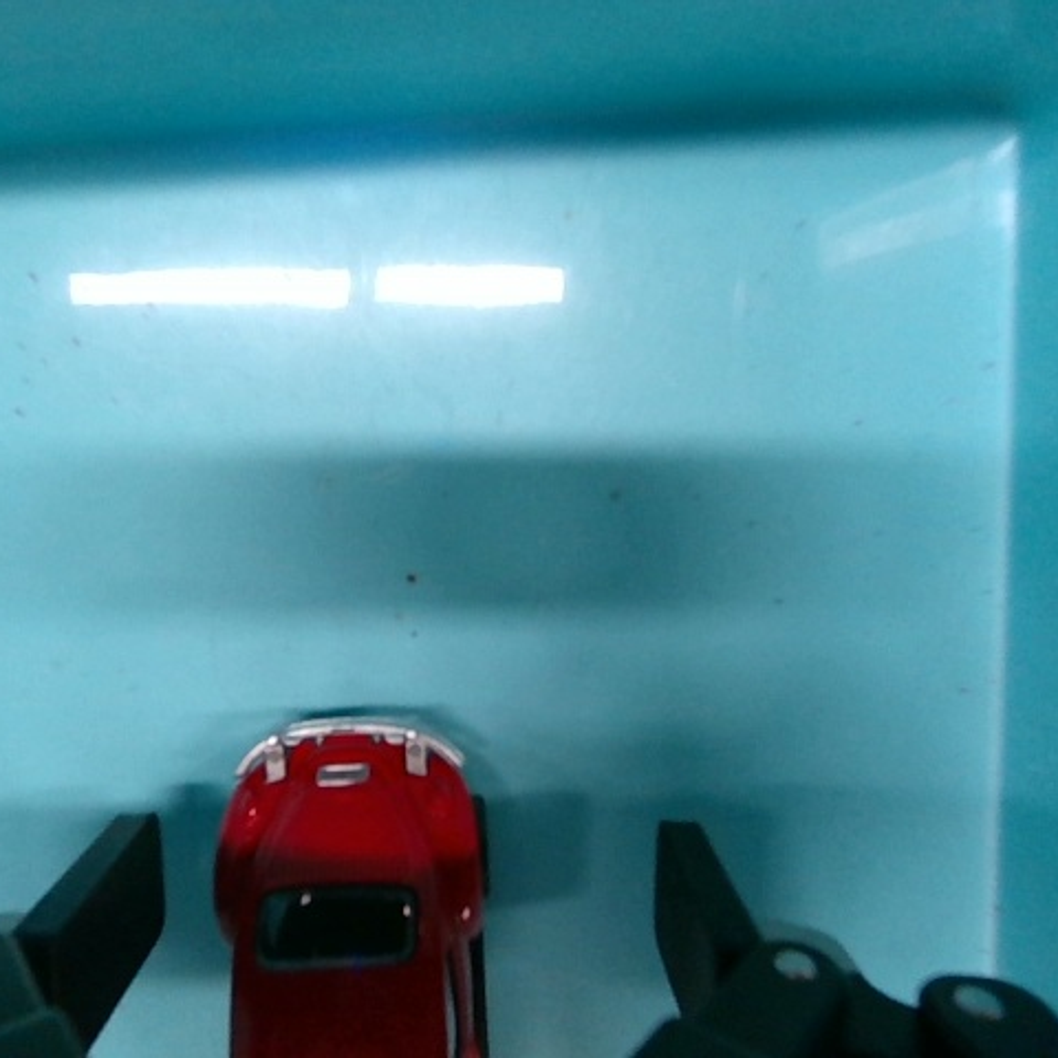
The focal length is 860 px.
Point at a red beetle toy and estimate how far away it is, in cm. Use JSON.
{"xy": [351, 893], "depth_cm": 13.1}
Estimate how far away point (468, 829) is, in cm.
14.5
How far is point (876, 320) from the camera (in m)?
0.150
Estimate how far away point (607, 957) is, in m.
0.168
